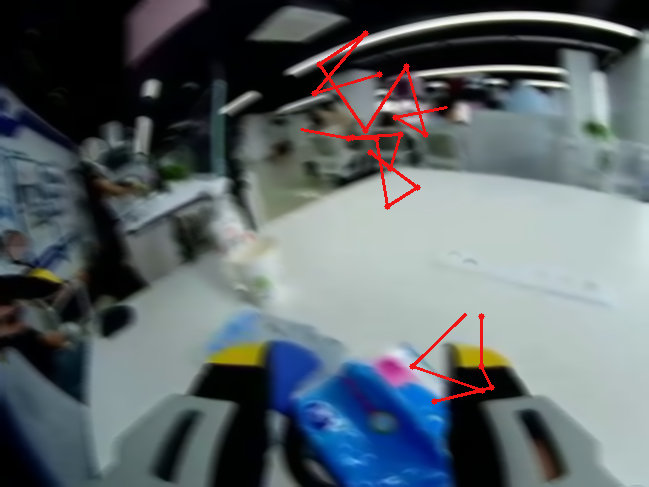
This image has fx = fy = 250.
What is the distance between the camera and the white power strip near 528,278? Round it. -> 26 cm
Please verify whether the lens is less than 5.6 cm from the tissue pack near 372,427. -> no
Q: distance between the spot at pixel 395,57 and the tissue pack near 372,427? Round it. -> 623 cm
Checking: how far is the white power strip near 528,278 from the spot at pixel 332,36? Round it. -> 453 cm
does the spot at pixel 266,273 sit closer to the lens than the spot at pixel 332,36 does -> yes
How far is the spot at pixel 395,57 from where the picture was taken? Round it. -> 439 cm
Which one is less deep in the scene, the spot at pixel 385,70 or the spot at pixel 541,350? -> the spot at pixel 541,350
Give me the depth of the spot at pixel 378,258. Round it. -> 41 cm
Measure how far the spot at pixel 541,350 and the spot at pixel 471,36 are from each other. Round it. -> 549 cm
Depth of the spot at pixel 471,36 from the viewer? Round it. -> 293 cm
